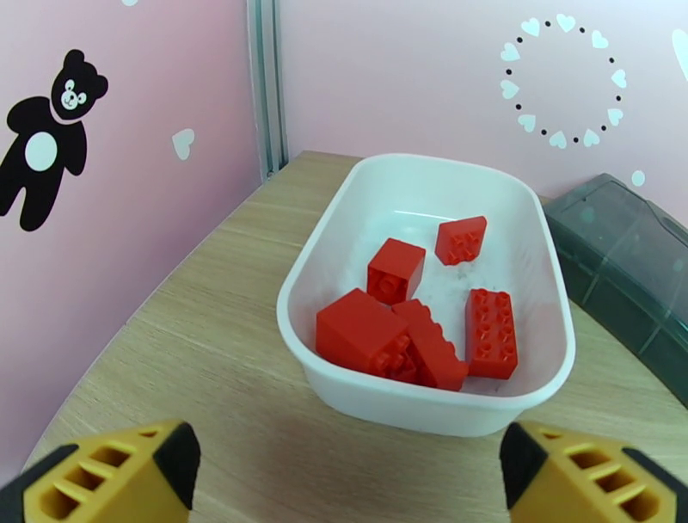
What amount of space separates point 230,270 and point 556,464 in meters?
0.288

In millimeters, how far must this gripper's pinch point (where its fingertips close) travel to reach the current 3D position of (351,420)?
119

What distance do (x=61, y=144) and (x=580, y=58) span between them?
0.524m

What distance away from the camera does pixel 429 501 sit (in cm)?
16.0

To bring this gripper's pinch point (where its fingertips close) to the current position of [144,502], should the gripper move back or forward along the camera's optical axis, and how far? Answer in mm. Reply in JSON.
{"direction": "back", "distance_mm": 32}

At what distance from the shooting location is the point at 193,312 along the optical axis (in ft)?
0.874

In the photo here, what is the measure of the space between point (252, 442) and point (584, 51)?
487 mm

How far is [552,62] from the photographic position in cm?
30.5

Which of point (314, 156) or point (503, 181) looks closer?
point (503, 181)

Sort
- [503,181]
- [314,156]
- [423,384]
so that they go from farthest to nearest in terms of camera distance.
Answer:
[314,156], [503,181], [423,384]

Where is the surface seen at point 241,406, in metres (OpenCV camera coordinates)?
(-0.066, 0.086, 0.208)

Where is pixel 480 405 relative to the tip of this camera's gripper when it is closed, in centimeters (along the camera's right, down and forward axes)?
(5.4, 0.9, 4.7)

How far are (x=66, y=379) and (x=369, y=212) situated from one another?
13.19 inches

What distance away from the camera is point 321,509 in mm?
159

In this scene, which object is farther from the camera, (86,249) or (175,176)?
(175,176)

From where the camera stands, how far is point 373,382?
0.149m

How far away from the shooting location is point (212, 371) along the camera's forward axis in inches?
8.92

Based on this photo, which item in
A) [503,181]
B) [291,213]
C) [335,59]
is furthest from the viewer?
[335,59]

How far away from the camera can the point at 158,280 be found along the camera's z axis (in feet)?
1.160

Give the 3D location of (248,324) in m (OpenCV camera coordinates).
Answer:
(-0.072, 0.041, 0.258)

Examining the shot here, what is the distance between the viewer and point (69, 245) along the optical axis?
23.6cm

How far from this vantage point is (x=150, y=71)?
10.64 inches

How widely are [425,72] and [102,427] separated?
47.0 cm

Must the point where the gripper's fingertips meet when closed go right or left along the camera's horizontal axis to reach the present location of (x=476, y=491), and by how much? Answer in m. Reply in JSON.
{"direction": "right", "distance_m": 0.070}

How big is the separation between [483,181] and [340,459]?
268 millimetres

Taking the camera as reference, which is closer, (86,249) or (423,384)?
(423,384)

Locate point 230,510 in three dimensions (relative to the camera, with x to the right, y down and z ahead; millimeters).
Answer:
(-64, 132, 155)
